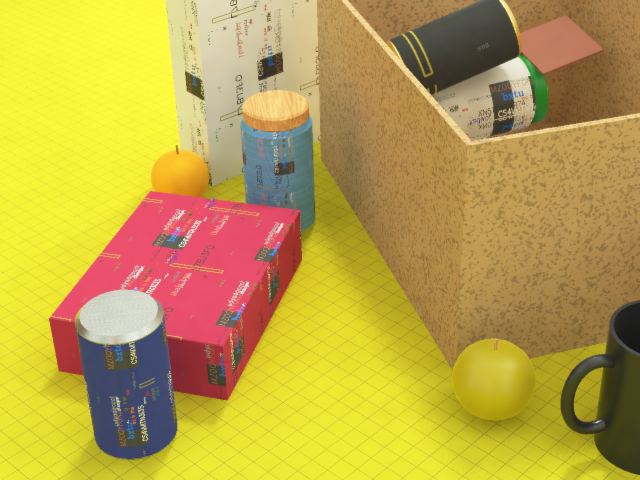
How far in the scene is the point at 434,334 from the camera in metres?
1.012

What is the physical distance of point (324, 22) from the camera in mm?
1183

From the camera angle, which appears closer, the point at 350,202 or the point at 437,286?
the point at 437,286

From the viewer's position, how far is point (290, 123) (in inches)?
43.02

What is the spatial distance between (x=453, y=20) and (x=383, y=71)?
13.5 centimetres

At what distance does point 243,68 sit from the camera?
121.2 cm

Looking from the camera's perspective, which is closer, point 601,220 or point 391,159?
point 601,220

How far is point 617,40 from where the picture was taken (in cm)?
119.9

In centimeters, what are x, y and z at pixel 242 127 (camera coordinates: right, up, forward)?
(-7.5, 10.9, 111.5)

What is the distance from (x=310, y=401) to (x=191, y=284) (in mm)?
147

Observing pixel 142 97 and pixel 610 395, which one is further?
pixel 142 97

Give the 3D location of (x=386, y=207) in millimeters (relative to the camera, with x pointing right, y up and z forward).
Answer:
(63, 31, 1085)

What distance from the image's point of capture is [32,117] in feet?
4.608

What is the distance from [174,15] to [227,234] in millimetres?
261

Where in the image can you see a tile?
[557, 45]

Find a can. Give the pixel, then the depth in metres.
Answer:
(459,44), 1.106 metres

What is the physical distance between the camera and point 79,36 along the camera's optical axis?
5.297 ft

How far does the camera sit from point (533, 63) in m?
1.183

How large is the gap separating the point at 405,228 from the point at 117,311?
11.77 inches
